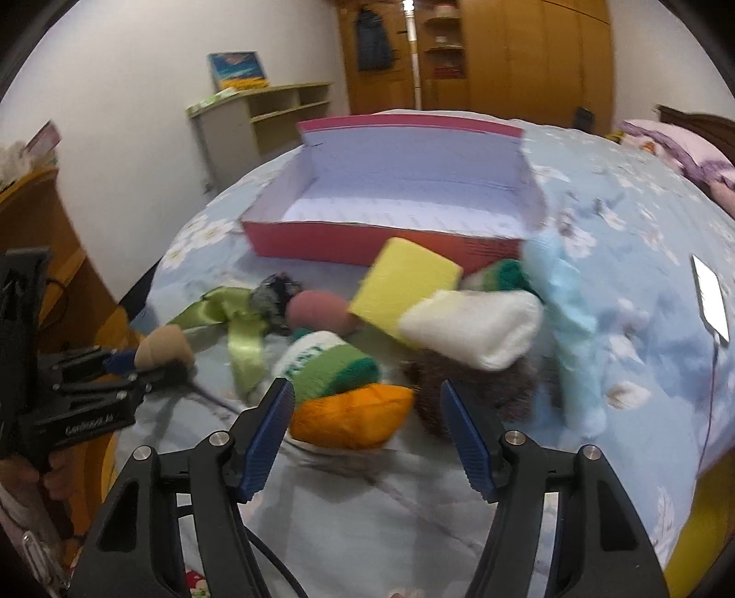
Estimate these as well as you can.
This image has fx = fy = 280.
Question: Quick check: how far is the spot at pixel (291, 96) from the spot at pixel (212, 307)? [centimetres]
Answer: 182.0 centimeters.

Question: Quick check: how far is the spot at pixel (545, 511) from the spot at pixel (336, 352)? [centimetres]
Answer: 15.6 centimeters.

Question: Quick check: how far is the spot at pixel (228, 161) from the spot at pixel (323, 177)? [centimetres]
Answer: 131.3 centimeters.

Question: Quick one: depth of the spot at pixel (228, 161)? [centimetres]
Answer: 127.5 centimeters.

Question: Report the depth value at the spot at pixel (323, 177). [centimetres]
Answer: 36.9 centimeters.

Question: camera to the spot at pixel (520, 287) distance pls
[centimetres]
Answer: 16.8 centimeters.

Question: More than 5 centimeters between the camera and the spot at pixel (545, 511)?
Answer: Yep.

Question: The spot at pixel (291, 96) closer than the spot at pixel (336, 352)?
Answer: Nope.

